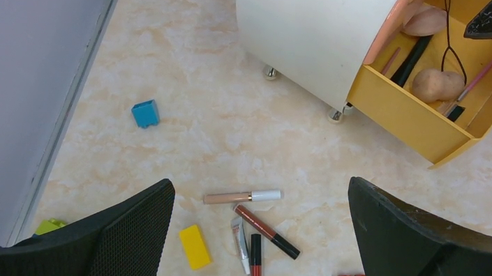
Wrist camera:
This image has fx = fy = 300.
Exercise: find the lateral displacement from the fingertips to the yellow block near <191, 238>. Answer in inches. Format: JSON Count right as positive.
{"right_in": -3}
Along the gripper's pointing direction, how far is the fingertip plane from the white cap near <271, 194> in inches? Format: JSON
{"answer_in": 5}
The blue block near <146, 113>, relative to the gripper: left side or right side? Format: JSON
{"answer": "left"}
How far apart are the jaw tips and the black cap near <255, 244> in inches? Format: JSON
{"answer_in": 10}
so is the white cap near <271, 194> left of the tool tip or what
Format: JSON
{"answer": false}
Is the yellow block near <191, 238> beyond where the jaws end up after a 1in advance along their pointing direction? Format: JSON
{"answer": true}
